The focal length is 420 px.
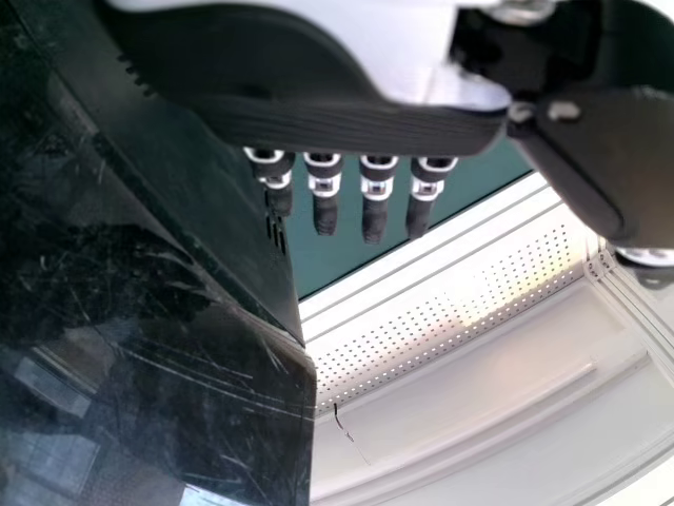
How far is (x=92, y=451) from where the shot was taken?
8.5 cm

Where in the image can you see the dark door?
(158, 349)

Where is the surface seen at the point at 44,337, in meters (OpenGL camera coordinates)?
(-0.075, -0.024, -0.085)

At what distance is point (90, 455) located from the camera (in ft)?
0.28

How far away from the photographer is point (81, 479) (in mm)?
79

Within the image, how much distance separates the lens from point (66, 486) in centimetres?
7.4

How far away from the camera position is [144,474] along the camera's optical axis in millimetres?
95

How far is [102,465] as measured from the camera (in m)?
0.09

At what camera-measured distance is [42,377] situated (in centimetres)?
8.1

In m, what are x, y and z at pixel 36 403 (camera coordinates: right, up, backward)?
(-0.073, -0.038, -0.077)

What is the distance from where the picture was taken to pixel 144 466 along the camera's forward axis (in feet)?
0.32
